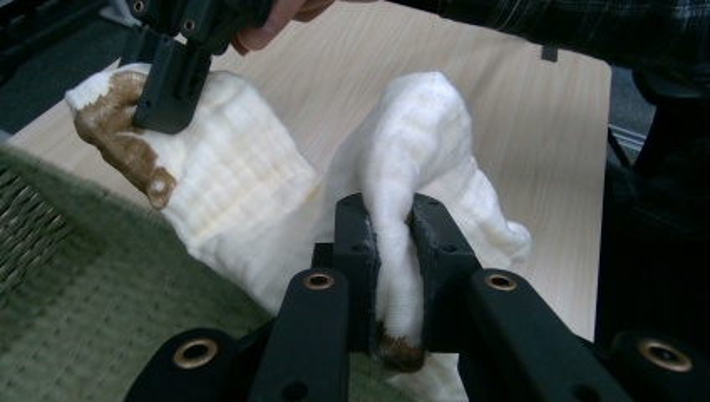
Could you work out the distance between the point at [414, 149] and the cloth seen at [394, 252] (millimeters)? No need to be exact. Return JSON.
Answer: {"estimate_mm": 35}
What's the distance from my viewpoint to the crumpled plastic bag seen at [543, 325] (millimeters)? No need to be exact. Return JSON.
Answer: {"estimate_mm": null}
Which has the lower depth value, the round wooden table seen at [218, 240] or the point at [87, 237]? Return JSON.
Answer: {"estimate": null}
